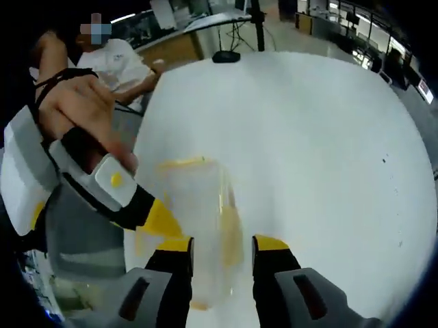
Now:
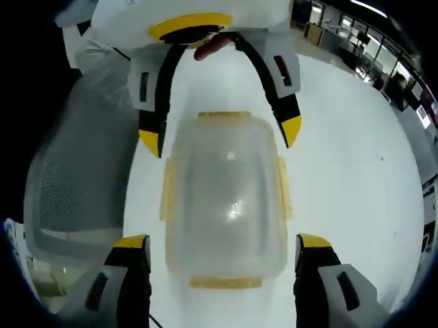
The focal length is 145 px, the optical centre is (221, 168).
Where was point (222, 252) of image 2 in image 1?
[194, 277]
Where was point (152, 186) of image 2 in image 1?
hidden
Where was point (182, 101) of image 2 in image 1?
[158, 137]
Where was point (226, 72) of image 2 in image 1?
[199, 94]
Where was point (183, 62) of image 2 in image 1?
[162, 88]
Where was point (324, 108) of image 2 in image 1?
[309, 115]
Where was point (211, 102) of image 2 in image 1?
[182, 135]
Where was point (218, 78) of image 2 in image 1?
[191, 104]
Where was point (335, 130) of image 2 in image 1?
[321, 140]
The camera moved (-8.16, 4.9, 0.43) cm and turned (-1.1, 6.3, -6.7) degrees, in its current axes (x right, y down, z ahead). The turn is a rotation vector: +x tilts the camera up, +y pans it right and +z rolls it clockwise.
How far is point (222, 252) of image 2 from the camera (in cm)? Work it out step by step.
In image 1: (194, 277)
Lens distortion: too large to triangulate
Depth by eye ≈ 17.1 cm
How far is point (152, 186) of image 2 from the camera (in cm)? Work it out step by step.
In image 1: hidden, so can't triangulate
Depth by eye ≈ 21.2 cm
